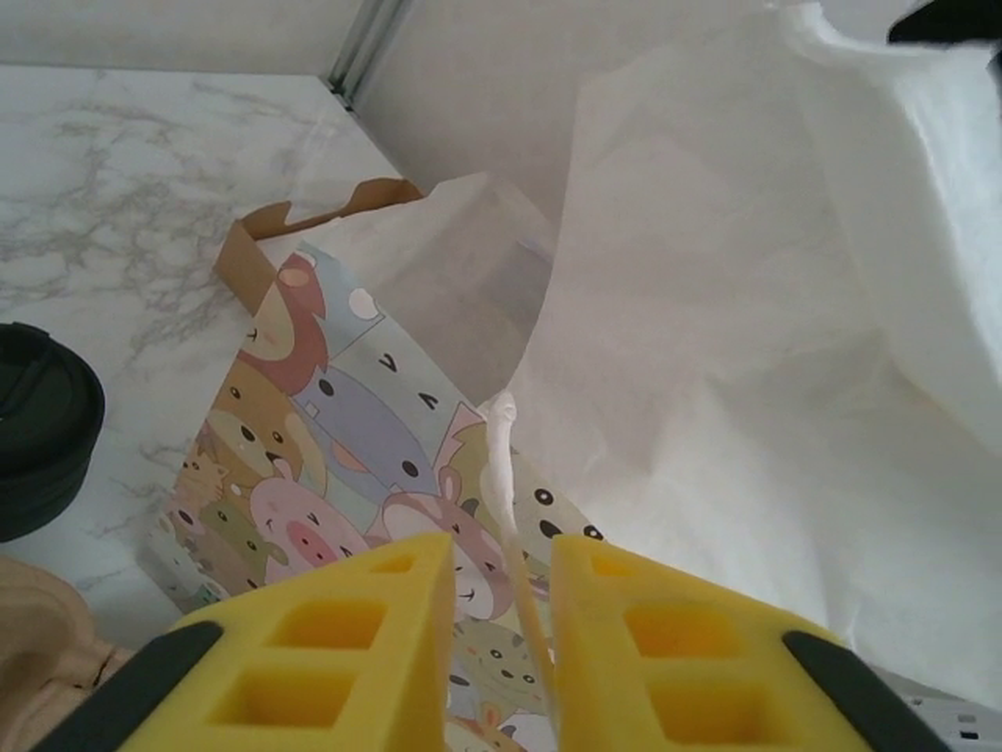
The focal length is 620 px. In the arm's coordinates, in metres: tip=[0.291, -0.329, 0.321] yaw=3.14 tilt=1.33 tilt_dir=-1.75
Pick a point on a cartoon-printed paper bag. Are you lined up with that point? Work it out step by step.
Cartoon-printed paper bag: at (345, 455)
Spot straight below the gripper: below the image
Offset right in the image ≈ -0.001 m
Offset up in the image ≈ 0.074 m
Image right, in the arm's axes = (cos(yaw), sin(yaw)) = (cos(3.14), sin(3.14)) = (-1.000, 0.002)
Image up, in the arm's axes = (-sin(yaw), cos(yaw)) = (-0.002, -1.000)
Move = offset right × image right + offset up × image up = -0.001 × (-1.000, 0.002) + 0.074 × (-0.002, -1.000) = (0.001, -0.074) m
Target = tip + move = (0.291, -0.329) + (0.001, -0.074) = (0.292, -0.403) m
Length of the move = √(0.001² + (-0.074)²) = 0.074 m
Lined up (within 0.02 m)? 0.074 ≥ 0.02, so no
